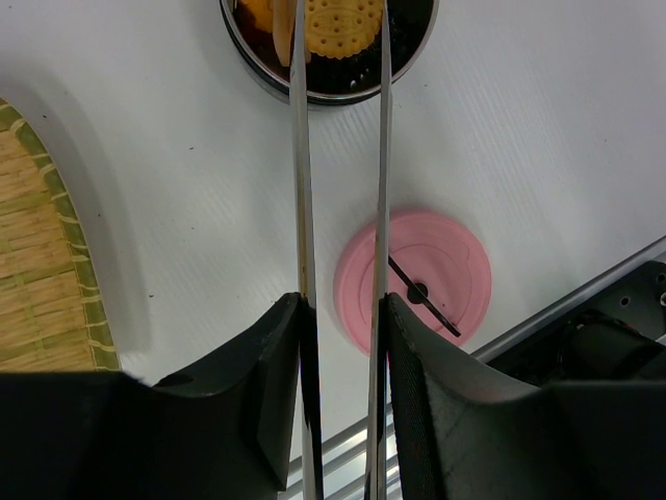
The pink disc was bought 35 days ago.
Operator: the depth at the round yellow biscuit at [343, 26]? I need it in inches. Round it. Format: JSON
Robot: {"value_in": 9}
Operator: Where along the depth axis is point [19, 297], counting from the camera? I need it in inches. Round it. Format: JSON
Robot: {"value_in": 10}
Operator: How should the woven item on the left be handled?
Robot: Hold it lightly by its rim so the woven strips don't bend or crack.
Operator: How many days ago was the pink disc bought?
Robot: 35 days ago
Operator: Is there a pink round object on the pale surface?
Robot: Yes, a pink round object is lying on the pale surface.
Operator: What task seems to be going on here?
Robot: The gripper seems to be picking up a biscuit from a round dark container or placing it there.
